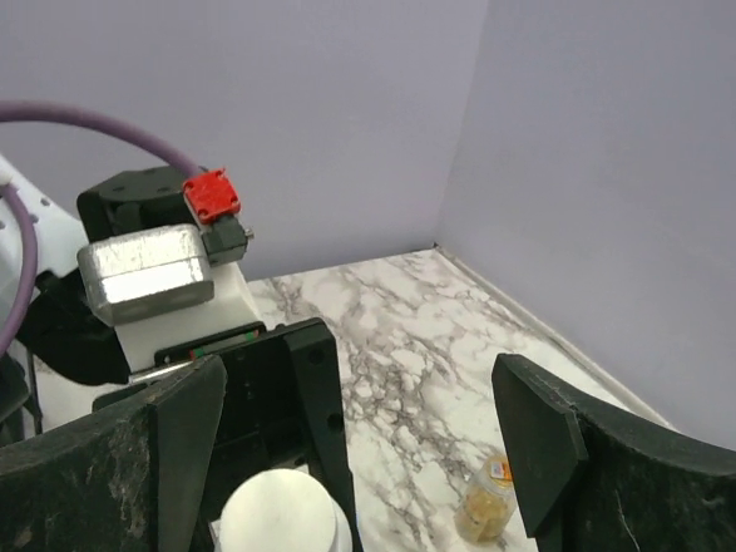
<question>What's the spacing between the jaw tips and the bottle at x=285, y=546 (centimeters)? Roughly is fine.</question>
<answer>7 cm</answer>
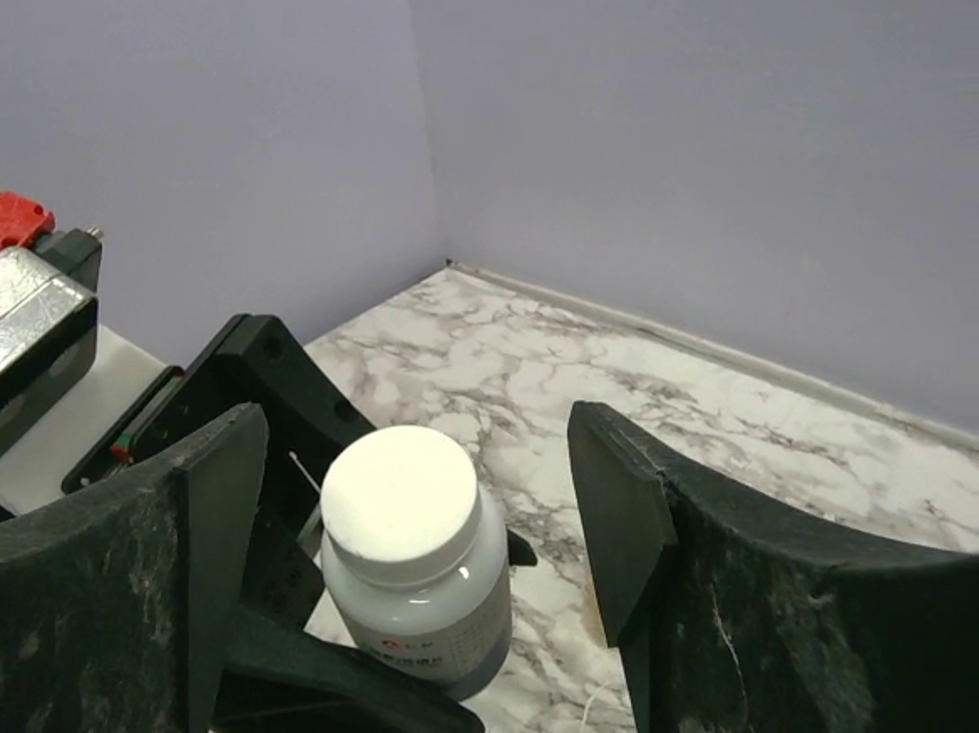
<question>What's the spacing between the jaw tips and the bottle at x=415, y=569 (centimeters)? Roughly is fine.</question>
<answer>4 cm</answer>
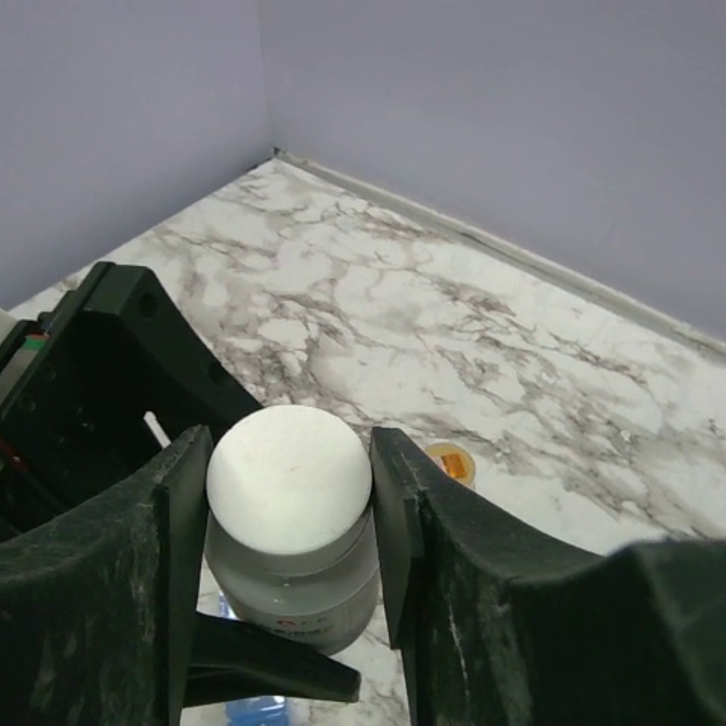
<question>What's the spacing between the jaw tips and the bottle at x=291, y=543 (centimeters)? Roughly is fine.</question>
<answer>3 cm</answer>
